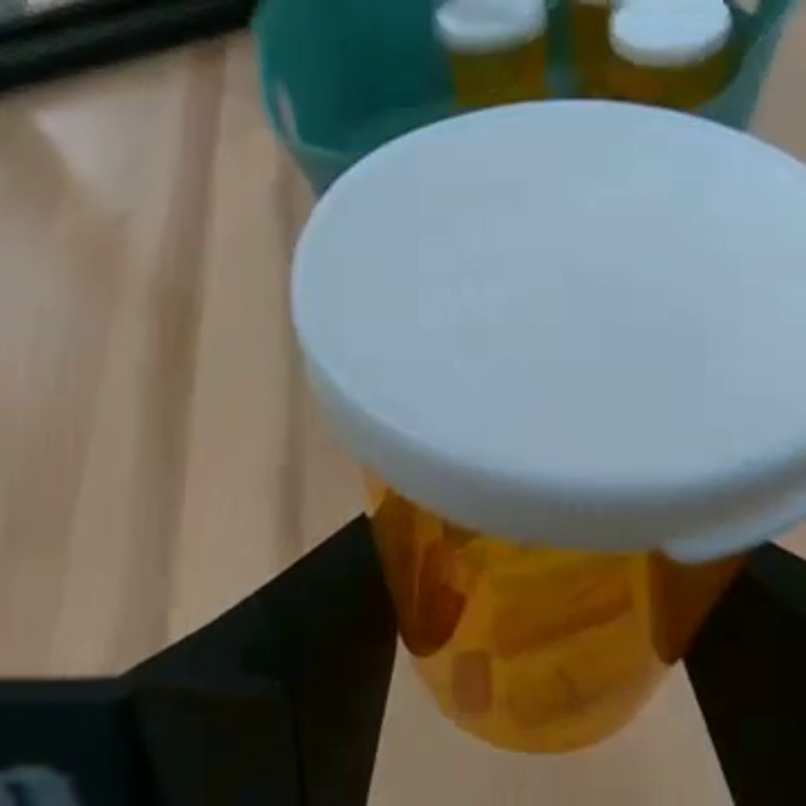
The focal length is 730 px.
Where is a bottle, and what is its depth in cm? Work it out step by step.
Location: (491, 77)
Opposite edges: (448, 53), (545, 53)
Apparent size = 545 - 448 = 97 px
Actual size ≈ 4.1 cm
Depth = focal length × actual size / apparent size = 730 × 4.1 / 97 = 30.9 cm
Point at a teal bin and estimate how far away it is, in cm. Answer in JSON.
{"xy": [352, 57], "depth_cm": 34.7}
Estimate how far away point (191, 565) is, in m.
0.258
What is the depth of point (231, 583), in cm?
25.1
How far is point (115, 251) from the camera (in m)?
0.371
